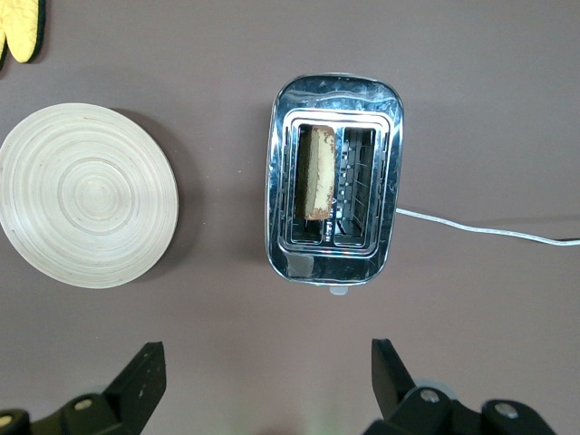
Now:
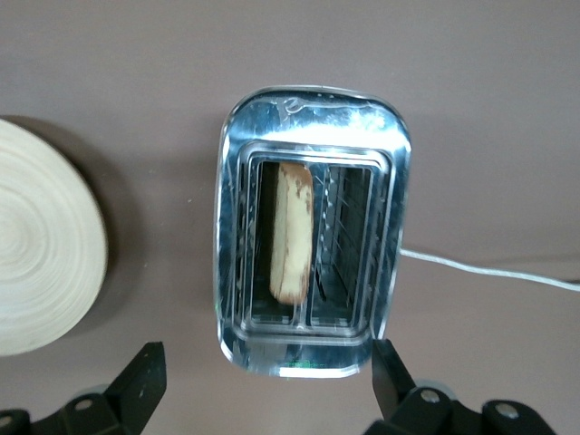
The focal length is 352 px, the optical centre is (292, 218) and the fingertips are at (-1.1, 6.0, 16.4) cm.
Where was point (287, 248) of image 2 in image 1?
[318, 176]
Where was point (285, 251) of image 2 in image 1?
[316, 179]
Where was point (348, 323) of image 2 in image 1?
[362, 246]
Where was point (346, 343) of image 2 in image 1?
[360, 258]
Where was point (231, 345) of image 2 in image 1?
[277, 259]
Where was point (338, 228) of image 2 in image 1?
[355, 185]
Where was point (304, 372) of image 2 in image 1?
[330, 282]
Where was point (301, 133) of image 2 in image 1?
[327, 104]
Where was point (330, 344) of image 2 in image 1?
[348, 258]
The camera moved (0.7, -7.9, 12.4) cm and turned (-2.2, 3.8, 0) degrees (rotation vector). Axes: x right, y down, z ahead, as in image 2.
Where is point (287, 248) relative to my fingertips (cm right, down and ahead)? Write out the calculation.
Match in image 1: (318, 176)
Lens distortion: small
Corrected for the turn = (318, 176) rotated by (2.2, -3.8, 0) degrees = (295, 162)
Disparity in y = 162 - 248 = -86 px
Pixels from centre = 162 - 218 = -56 px
Depth = (focal length × move down - pixels from centre × move ahead) / disparity = (352 × (-7.9) - (-56) × 12.4) / (-86) = (-2780.8 - (-694.4)) / (-86) = -2086.4 / (-86) = 24.3 cm
Right of the camera = (x - centre x) × depth / focal length = (287 - 292) × 24.3 / 352 = -0.3 cm
Down from the camera = (y - centre y) × depth / focal length = (248 - 218) × 24.3 / 352 = 2.1 cm
Offset = (right, down, depth) - fingertips = (-0.3, 2.1, 24.3) - (-1.1, 6.0, 16.4) = (0.8, -3.9, 7.9) cm
Between the fingers? no
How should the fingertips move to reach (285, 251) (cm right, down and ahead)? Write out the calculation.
Match in image 1: (316, 179)
Lens distortion: small
Corrected for the turn = (316, 179) rotated by (2.2, -3.8, 0) degrees = (293, 165)
Disparity in y = 165 - 251 = -86 px
Pixels from centre = 165 - 218 = -53 px
Depth = (focal length × move down - pixels from centre × move ahead) / disparity = (352 × (-7.9) - (-53) × 12.4) / (-86) = (-2780.8 - (-657.2)) / (-86) = -2123.6 / (-86) = 24.7 cm
Right of the camera = (x - centre x) × depth / focal length = (285 - 292) × 24.7 / 352 = -0.5 cm
Down from the camera = (y - centre y) × depth / focal length = (251 - 218) × 24.7 / 352 = 2.3 cm
Offset = (right, down, depth) - fingertips = (-0.5, 2.3, 24.7) - (-1.1, 6.0, 16.4) = (0.6, -3.7, 8.3) cm
Between the fingers? no
